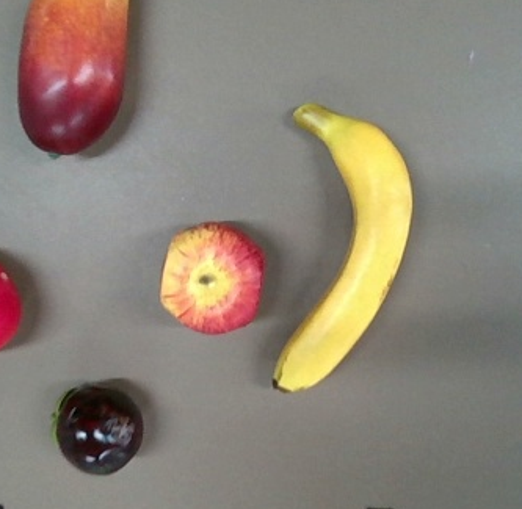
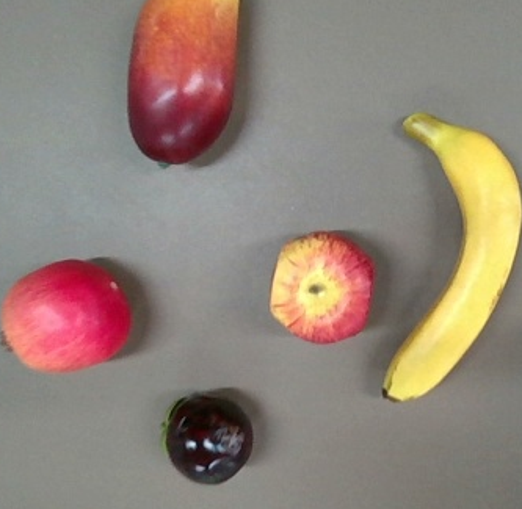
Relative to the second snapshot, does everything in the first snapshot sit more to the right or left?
left
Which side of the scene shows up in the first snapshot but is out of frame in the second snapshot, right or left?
right
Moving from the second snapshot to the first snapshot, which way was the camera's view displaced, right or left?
right
